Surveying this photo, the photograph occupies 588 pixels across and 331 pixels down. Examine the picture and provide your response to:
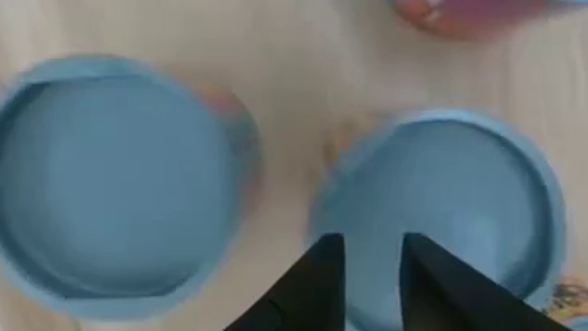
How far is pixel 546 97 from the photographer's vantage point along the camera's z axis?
0.615 feet

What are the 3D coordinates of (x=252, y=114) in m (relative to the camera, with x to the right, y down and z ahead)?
(-0.015, -0.019, 0.190)

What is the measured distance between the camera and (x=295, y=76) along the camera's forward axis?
188 millimetres

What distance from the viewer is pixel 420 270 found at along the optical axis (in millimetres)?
84

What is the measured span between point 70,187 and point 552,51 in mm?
170

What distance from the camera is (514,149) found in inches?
5.19

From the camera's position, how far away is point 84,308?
0.136 meters

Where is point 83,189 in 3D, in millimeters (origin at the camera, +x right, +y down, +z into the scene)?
(-56, 6, 141)

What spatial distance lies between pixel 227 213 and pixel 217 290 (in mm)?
68

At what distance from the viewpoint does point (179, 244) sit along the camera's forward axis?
0.142 meters

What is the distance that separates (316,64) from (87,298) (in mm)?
107

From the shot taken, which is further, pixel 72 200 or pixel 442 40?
pixel 442 40

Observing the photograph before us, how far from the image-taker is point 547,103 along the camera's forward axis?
0.188m

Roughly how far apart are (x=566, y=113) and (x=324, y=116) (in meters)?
0.092

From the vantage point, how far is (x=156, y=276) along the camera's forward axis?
14.1 centimetres

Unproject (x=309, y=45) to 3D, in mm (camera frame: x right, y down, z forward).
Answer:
(6, -44, 187)

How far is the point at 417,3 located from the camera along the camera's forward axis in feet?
0.508

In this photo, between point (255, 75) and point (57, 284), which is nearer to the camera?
point (57, 284)

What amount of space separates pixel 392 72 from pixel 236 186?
78mm

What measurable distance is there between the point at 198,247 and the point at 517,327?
9.6cm

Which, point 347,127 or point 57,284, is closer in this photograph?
point 57,284
